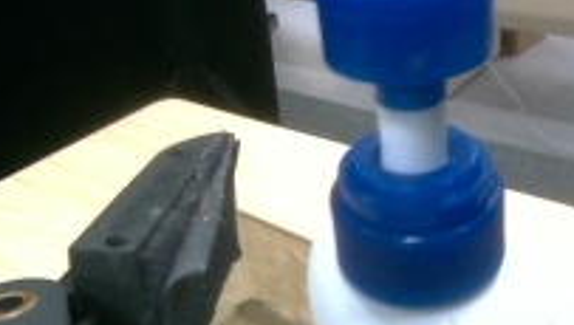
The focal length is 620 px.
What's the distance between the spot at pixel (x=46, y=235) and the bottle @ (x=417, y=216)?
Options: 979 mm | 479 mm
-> 479 mm
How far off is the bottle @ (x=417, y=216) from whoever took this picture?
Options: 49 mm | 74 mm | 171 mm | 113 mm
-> 113 mm
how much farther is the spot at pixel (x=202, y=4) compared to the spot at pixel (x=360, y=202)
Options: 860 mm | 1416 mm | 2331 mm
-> 1416 mm
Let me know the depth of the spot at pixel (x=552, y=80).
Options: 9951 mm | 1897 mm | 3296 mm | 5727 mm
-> 1897 mm
